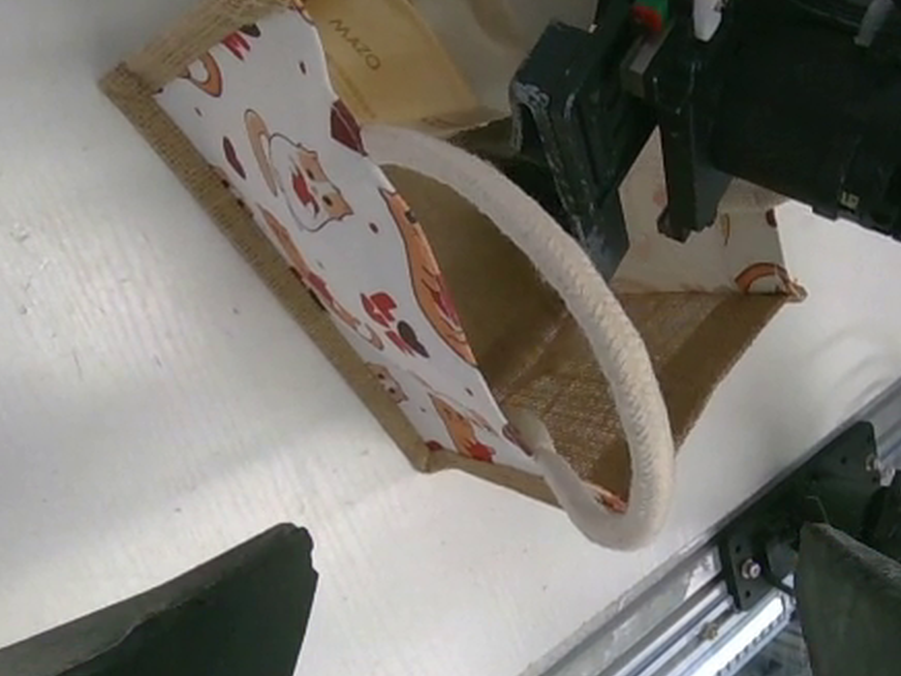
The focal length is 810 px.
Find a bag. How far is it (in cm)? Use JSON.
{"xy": [451, 329], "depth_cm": 24.3}
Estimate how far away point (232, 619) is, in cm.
11.4
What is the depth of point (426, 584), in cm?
42.4
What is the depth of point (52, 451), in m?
0.31
